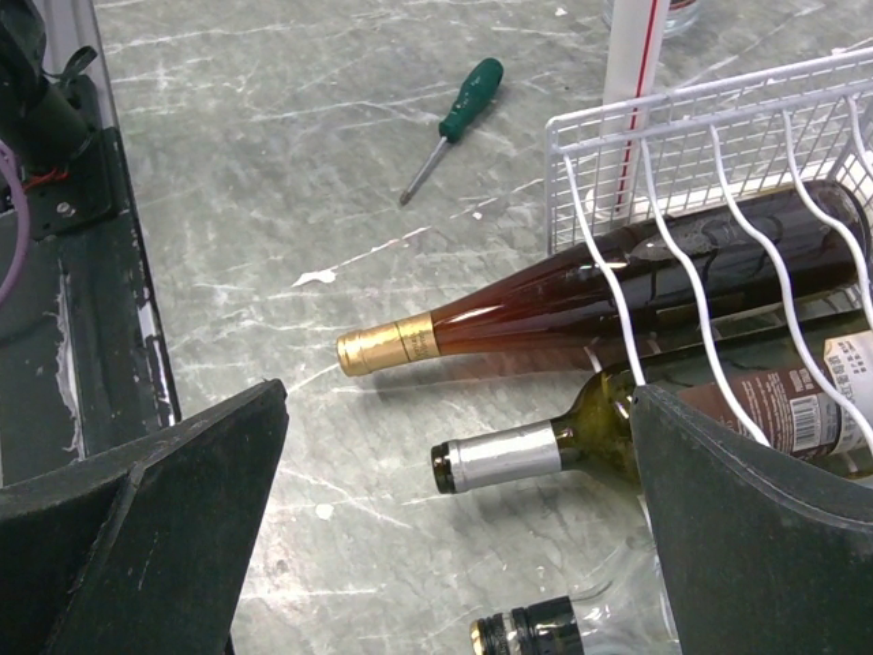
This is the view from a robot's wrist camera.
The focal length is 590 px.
Measured from the camera, the wine rack at pixel (x=865, y=119) is 34.2 centimetres away.
To grasp the wine rack at pixel (x=865, y=119), the jaws have to slide right.
Along the gripper's pointing direction, the green screwdriver at pixel (x=476, y=94) lies ahead of the fingertips by 39.2 centimetres.
Compared with the fingertips, the green screwdriver at pixel (x=476, y=94) sits off to the side by 0.4 centimetres right.
